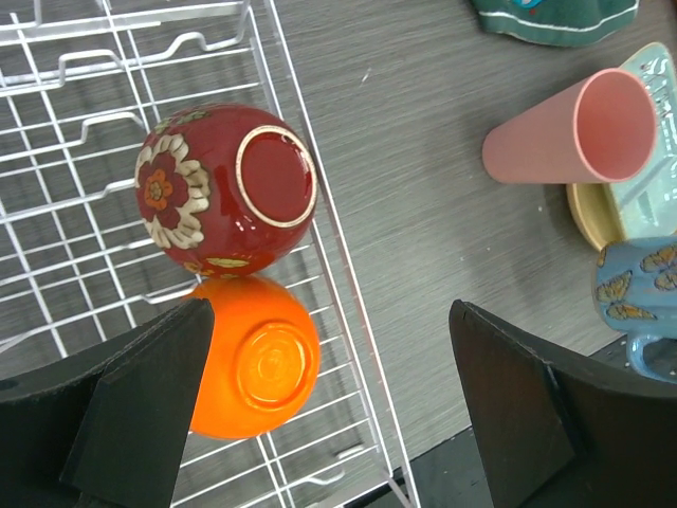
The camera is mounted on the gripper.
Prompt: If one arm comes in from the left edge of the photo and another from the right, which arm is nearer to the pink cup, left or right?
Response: right

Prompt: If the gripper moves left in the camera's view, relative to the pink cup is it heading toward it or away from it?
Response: away from it

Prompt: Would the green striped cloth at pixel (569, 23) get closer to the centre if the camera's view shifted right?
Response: yes

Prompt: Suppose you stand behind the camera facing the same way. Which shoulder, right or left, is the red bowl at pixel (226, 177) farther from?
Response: right

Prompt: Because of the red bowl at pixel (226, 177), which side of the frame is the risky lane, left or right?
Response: left

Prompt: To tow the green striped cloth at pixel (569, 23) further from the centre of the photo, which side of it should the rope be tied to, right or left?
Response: right

